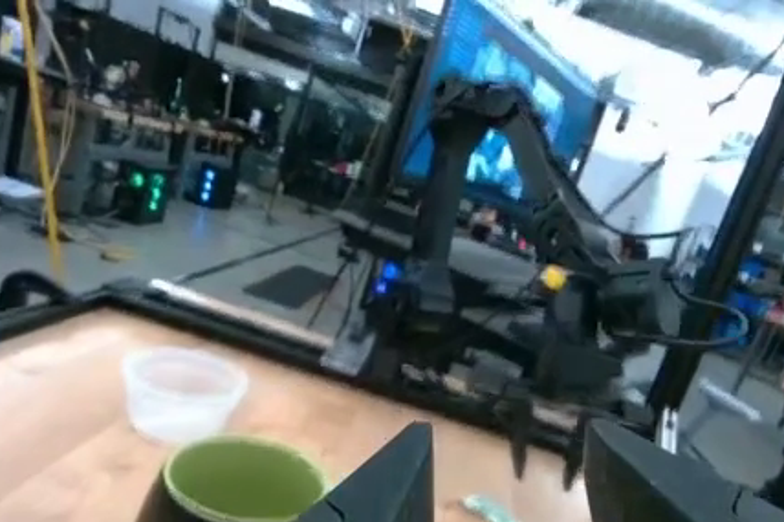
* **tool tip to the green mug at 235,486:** 11.0 inches.
